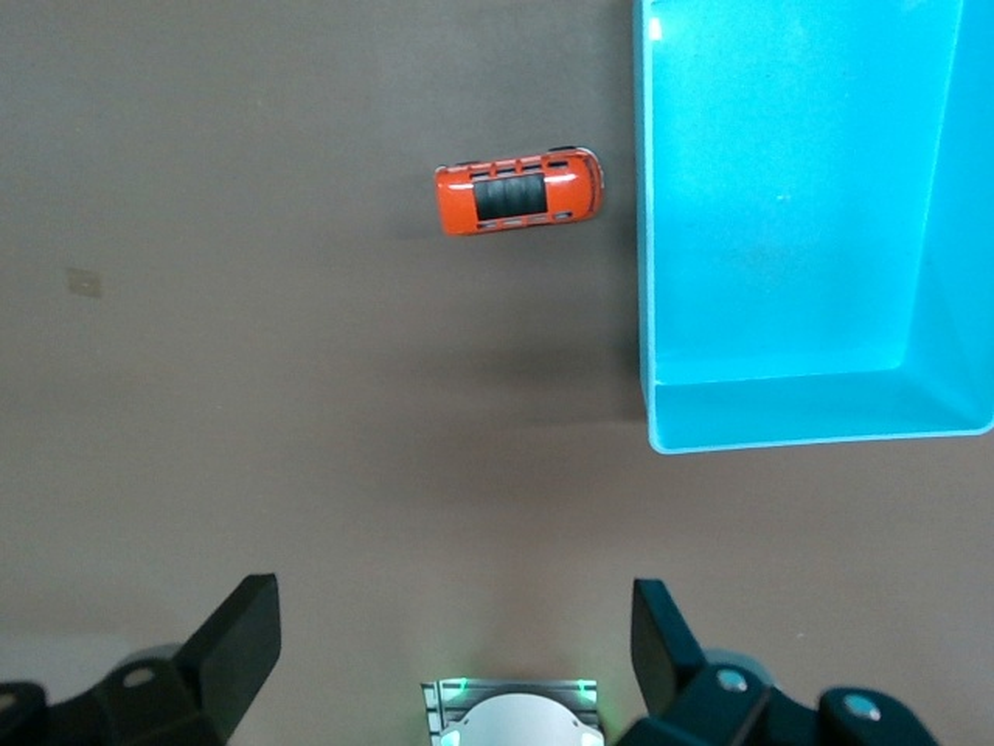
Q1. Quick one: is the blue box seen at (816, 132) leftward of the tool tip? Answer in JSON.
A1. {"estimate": false}

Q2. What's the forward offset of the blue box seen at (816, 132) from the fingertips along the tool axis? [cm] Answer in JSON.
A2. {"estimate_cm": 30.6}

